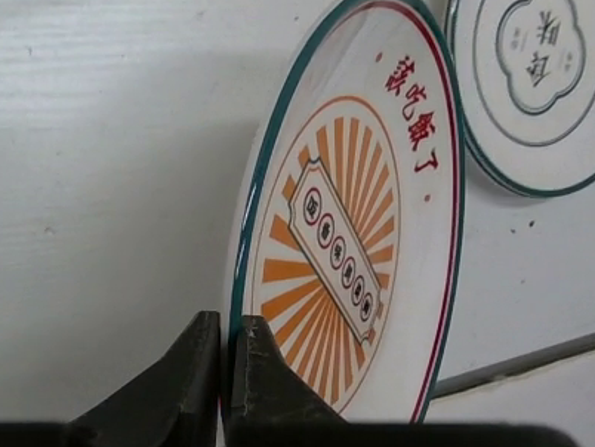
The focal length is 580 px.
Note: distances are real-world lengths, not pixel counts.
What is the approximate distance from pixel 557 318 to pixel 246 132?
0.925ft

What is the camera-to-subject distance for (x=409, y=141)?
9.41 inches

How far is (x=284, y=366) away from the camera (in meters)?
0.10

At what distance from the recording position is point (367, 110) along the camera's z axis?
8.42 inches

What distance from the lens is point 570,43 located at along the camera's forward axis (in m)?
0.39

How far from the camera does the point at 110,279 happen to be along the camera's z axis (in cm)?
27.1

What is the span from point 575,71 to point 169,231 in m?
0.28

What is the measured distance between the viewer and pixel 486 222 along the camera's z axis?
1.269 ft

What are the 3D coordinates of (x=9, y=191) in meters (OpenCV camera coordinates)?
(-0.126, -0.014, 0.245)

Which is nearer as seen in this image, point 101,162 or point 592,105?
point 101,162

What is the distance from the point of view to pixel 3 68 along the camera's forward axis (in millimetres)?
239

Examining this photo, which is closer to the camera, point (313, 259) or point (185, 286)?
point (313, 259)

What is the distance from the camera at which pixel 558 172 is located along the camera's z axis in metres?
0.39

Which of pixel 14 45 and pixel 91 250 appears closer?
pixel 14 45

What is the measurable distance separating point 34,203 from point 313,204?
13.5 centimetres

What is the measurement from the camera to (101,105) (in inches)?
10.23

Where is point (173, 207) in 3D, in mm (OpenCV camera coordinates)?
(-61, -7, 282)

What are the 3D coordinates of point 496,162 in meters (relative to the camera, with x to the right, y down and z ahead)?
(0.119, -0.036, 0.362)

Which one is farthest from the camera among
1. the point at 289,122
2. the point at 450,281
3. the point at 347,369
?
the point at 450,281

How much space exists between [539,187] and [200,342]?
32.2 cm

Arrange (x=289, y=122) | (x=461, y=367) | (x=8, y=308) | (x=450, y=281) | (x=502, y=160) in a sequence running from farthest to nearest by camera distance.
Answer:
1. (x=461, y=367)
2. (x=502, y=160)
3. (x=450, y=281)
4. (x=8, y=308)
5. (x=289, y=122)

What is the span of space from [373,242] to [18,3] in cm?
17.7

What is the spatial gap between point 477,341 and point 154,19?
0.29 metres
